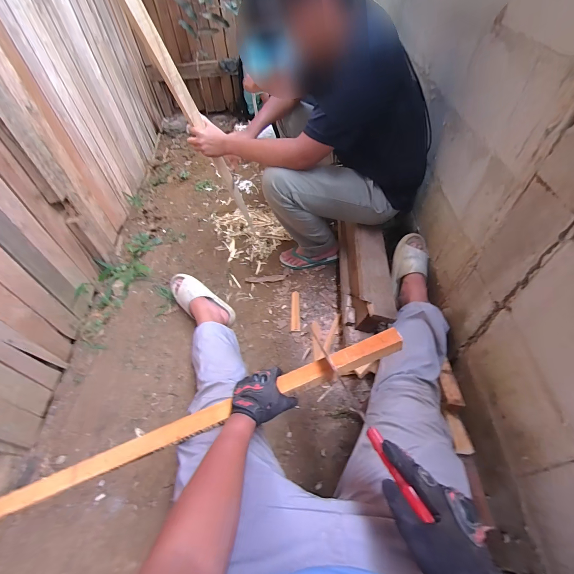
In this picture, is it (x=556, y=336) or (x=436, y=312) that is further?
(x=436, y=312)

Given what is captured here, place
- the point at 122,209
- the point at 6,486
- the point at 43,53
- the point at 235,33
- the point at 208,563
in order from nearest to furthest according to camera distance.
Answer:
the point at 208,563, the point at 6,486, the point at 43,53, the point at 122,209, the point at 235,33

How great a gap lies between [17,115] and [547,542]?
5.612 feet

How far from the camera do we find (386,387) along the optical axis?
0.71 meters

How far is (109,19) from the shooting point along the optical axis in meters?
1.69

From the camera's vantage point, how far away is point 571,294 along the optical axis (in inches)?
19.50

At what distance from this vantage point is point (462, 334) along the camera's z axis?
823mm

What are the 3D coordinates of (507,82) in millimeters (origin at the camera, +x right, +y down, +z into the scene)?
(492, -457, 658)

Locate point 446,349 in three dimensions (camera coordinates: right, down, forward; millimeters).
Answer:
(462, 181, 854)

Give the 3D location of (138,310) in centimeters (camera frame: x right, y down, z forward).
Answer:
(-61.4, 9.6, 121.7)

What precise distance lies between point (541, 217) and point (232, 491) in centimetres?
72.3

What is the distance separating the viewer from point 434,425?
60.9 centimetres

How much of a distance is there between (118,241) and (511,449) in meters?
1.68

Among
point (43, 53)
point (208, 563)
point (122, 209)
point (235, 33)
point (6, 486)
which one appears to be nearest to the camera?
point (208, 563)

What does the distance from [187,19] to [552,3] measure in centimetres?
223.2

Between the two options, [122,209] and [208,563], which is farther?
[122,209]

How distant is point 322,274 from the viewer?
1.26 meters

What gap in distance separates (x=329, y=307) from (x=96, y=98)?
1545 mm

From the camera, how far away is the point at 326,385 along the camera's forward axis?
3.204 feet

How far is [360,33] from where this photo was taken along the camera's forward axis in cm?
75.1

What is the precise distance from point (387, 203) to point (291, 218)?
0.35m

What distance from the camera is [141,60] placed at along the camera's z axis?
6.575ft

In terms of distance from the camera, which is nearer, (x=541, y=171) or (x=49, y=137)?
(x=541, y=171)
